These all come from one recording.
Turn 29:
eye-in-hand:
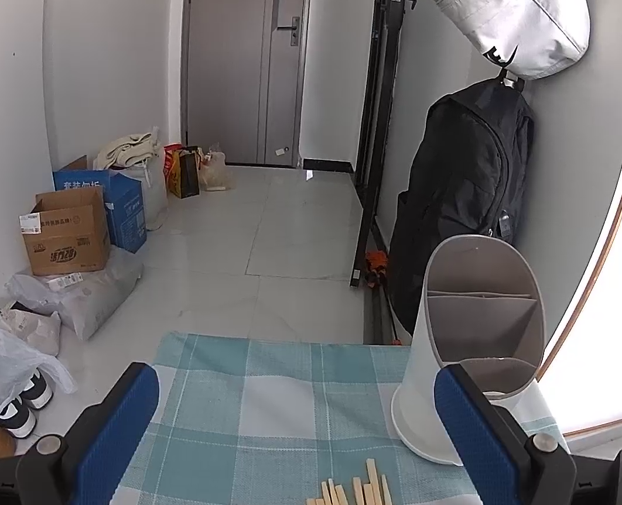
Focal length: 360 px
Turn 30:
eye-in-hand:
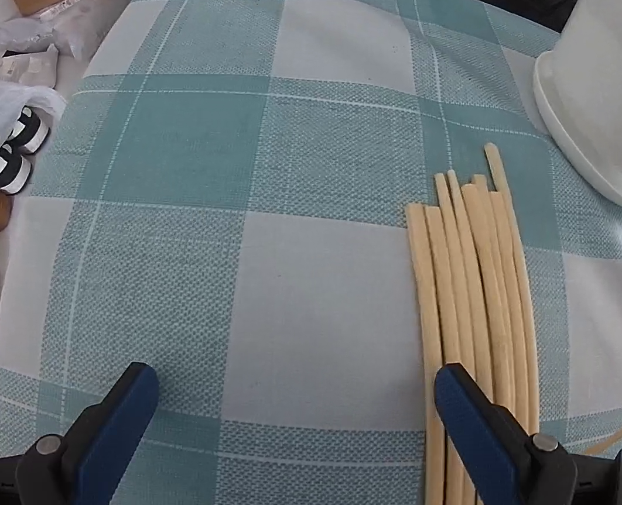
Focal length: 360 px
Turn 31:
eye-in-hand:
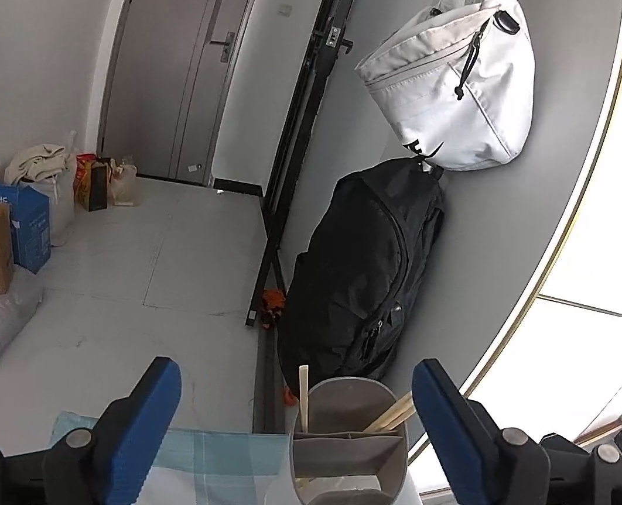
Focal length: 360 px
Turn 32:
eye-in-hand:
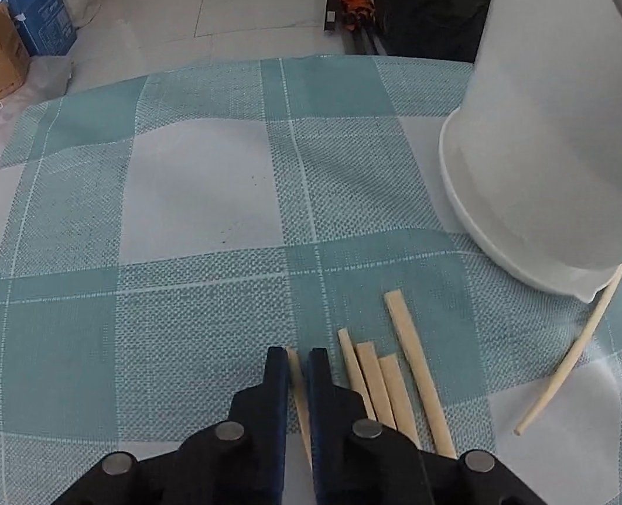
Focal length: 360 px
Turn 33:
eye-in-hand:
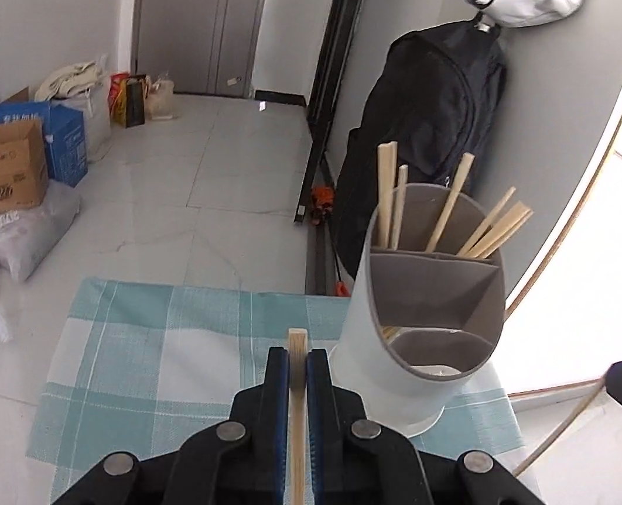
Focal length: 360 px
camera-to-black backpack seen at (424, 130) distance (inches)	17.3
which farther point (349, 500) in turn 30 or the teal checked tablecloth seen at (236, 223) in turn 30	teal checked tablecloth seen at (236, 223) in turn 30
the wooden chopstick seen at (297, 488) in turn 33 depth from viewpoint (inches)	4.4
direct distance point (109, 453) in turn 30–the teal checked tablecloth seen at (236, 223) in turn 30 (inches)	3.4
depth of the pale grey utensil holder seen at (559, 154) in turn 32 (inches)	3.4
